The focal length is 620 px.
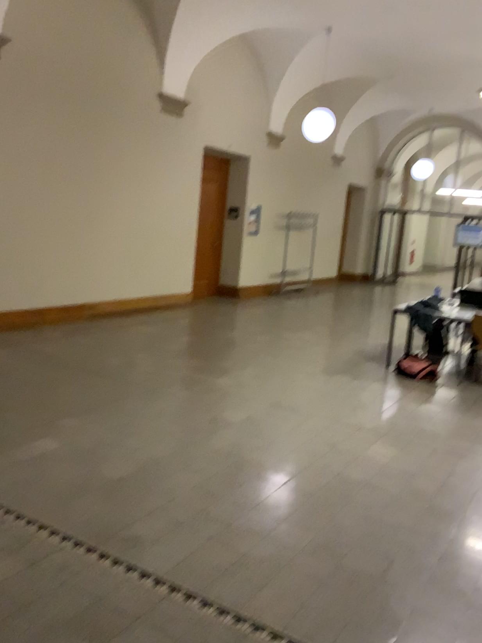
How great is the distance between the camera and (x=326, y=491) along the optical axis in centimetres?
369

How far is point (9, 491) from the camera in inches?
131

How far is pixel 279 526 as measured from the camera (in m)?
3.24

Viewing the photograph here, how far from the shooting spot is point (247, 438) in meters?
4.35

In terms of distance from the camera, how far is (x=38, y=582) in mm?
2602

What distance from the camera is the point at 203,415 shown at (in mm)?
4698

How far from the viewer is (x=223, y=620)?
2494 mm

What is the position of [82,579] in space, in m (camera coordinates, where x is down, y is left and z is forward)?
(1.07, 0.66, 2.65)

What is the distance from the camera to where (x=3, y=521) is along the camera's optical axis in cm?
305

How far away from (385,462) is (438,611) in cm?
157

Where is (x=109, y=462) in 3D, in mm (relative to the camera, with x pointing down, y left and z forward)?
(842, 789, 3785)

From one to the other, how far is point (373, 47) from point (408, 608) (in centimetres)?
403

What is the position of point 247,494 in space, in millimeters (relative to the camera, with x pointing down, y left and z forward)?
(974, -37, 3555)

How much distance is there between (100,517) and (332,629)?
1.26 metres

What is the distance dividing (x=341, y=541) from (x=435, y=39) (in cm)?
333

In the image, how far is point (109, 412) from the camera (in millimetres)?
4600
